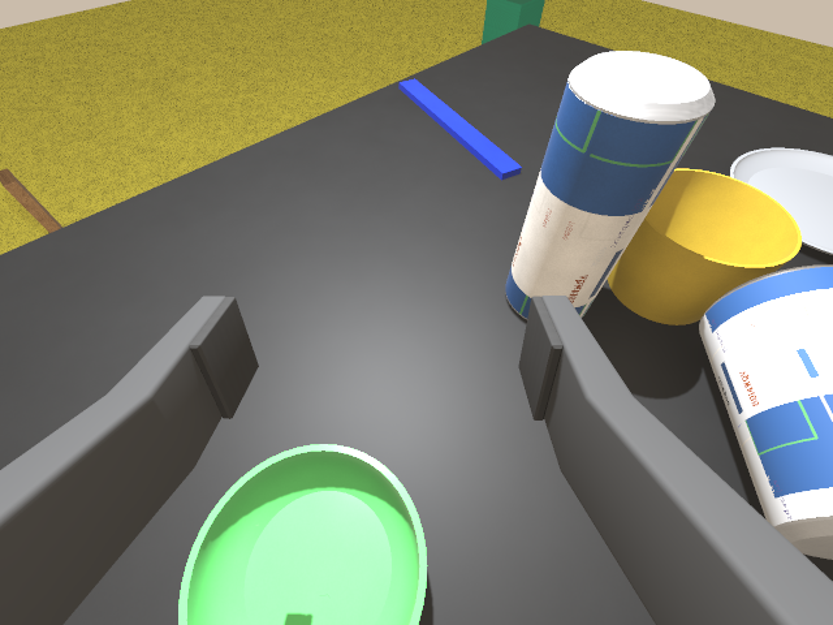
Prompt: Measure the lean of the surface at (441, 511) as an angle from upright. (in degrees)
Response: 90°.

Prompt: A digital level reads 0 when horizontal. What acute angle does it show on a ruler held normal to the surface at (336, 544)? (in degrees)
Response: 90°.

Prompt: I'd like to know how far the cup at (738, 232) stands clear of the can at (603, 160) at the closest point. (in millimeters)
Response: 12 millimeters.

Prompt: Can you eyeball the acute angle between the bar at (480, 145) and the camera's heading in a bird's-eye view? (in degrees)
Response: 30°.

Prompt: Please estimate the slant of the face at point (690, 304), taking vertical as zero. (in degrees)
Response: 9°.

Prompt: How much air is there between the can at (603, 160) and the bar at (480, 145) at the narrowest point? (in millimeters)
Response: 102 millimeters.

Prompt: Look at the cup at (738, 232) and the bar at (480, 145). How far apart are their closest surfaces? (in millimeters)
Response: 110 millimeters.

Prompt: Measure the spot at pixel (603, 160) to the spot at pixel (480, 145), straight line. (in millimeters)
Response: 222 millimeters.

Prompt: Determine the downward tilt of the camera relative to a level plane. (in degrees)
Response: 54°.

